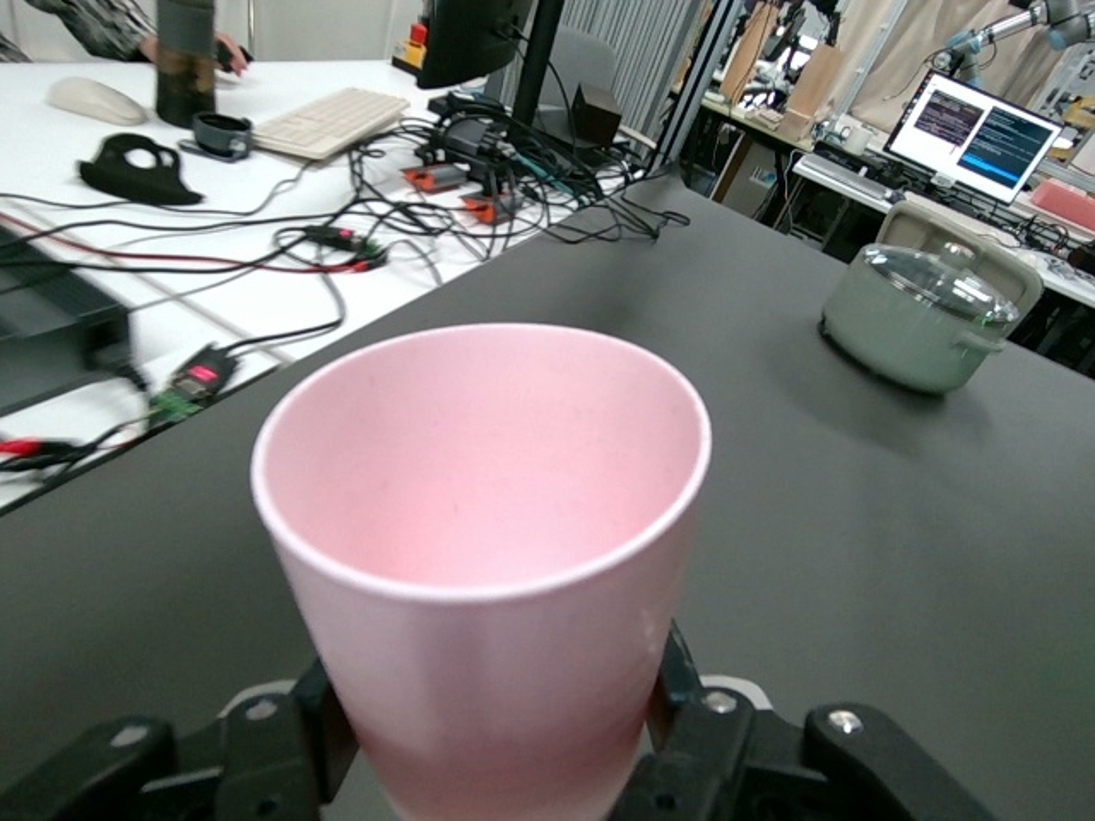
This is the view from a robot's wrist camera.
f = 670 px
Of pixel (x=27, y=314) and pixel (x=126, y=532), pixel (x=126, y=532) is lower.
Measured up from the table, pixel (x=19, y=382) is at 23mm.
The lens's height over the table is 371mm.
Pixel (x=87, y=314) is 55mm above the table.
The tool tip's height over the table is 227mm.
